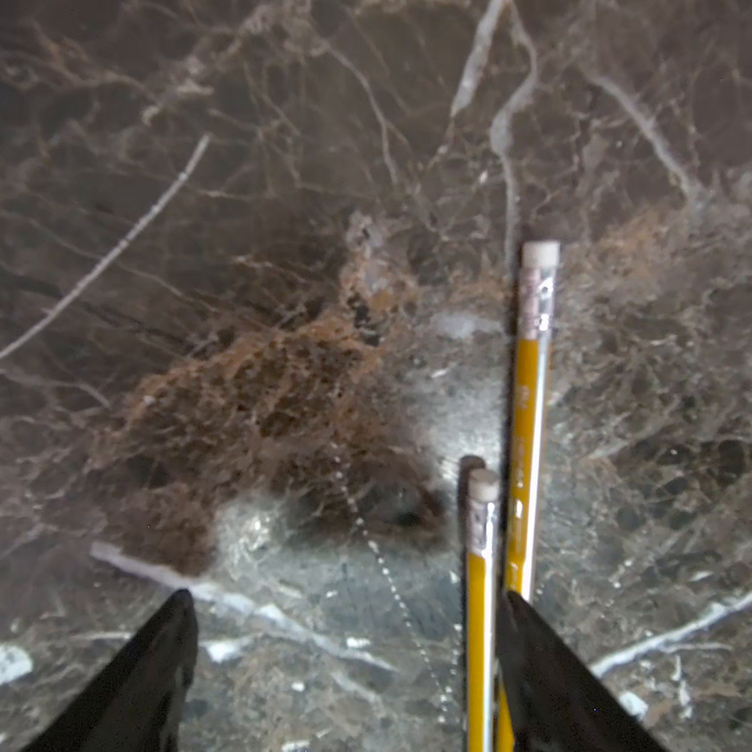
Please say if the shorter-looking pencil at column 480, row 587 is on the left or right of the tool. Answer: right
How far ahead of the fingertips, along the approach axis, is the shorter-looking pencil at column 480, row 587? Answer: 0.6 inches
